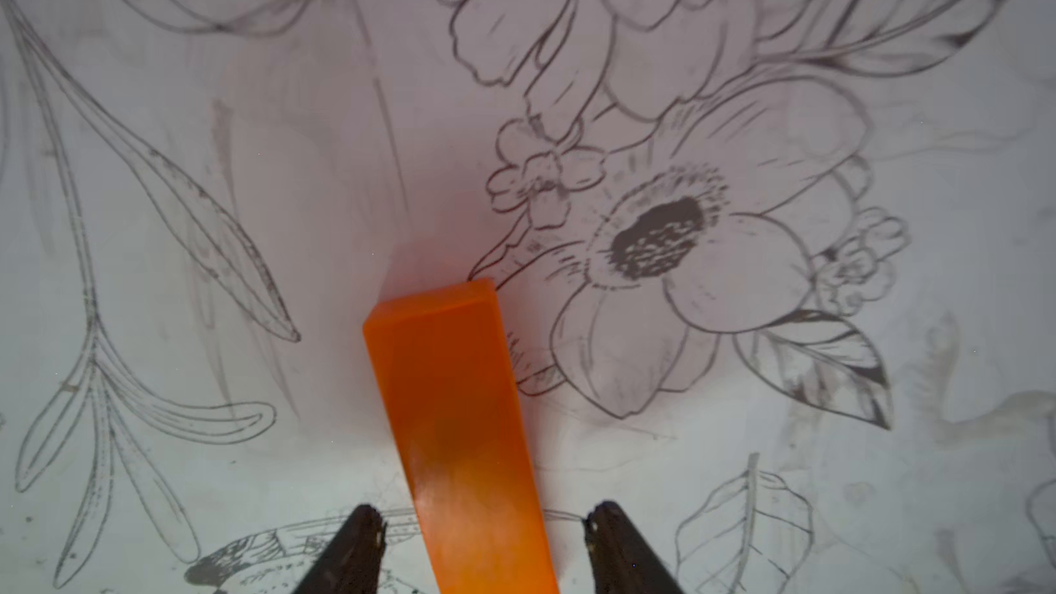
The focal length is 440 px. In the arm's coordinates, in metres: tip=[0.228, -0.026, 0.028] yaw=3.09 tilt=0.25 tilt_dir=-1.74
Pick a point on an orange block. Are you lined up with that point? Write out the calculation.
Orange block: at (461, 459)
Spot straight below the gripper: (489, 503)
Error right in the picture ≈ -0.006 m
Error up in the picture ≈ 0.011 m
Picture right, in the arm's axes = (cos(yaw), sin(yaw)) = (cos(3.09), sin(3.09)) = (-0.999, 0.052)
Picture up, in the arm's axes = (-sin(yaw), cos(yaw)) = (-0.052, -0.999)
Move = error right × picture right + error up × picture up = -0.006 × (-0.999, 0.052) + 0.011 × (-0.052, -0.999) = (0.005, -0.011) m
Goal = tip + move = (0.228, -0.026) + (0.005, -0.011) = (0.233, -0.037) m
Length of the move = √(0.005² + (-0.011)²) = 0.012 m
Lined up (within 0.02 m)? 0.012 < 0.02, so yes
